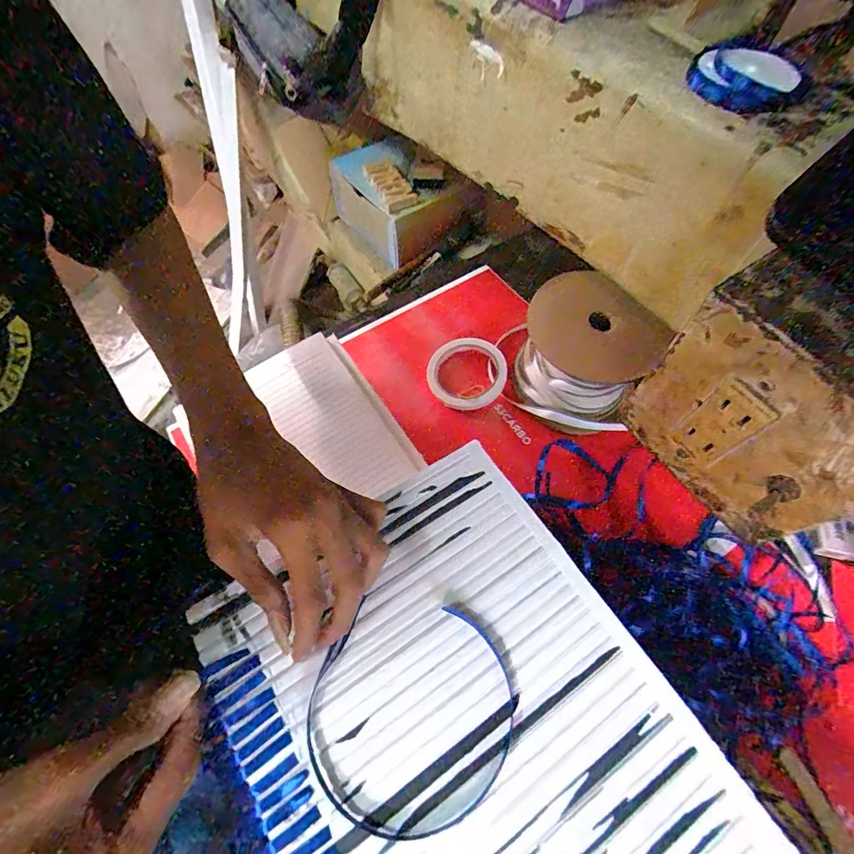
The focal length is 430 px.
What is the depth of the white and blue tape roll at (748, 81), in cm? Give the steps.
Edges: (698, 54), (795, 103)
Real span ≈ 6.6 cm
Apparent span = √((795 - 698)² + (103 - 54)²) = 109 px
Depth = focal length × real span / apparent span = 430 × 6.6 / 109 = 26.0 cm
